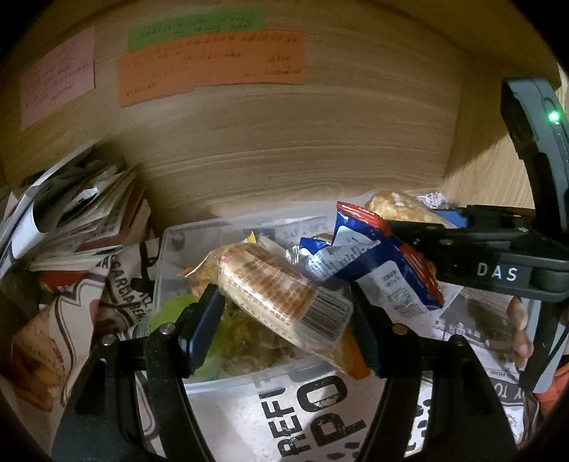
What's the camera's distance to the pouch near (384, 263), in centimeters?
around 10.7 cm

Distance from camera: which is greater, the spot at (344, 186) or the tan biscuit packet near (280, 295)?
the spot at (344, 186)

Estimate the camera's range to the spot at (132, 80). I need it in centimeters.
around 14.3 cm

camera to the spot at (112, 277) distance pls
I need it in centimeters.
around 14.3 cm

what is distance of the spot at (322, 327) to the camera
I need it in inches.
around 3.4 in

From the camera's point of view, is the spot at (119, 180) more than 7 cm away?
yep

